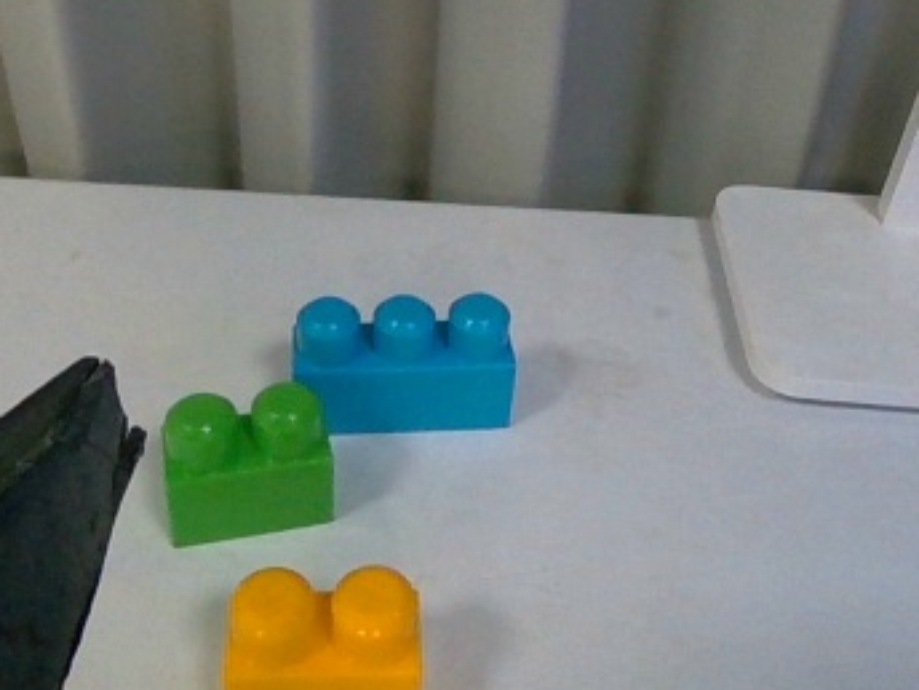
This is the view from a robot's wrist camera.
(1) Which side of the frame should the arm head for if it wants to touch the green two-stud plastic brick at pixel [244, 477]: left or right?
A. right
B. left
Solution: B.
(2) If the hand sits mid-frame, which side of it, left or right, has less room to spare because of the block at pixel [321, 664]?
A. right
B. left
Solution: B.
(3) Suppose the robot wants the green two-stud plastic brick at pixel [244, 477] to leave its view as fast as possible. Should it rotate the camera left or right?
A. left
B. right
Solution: B.
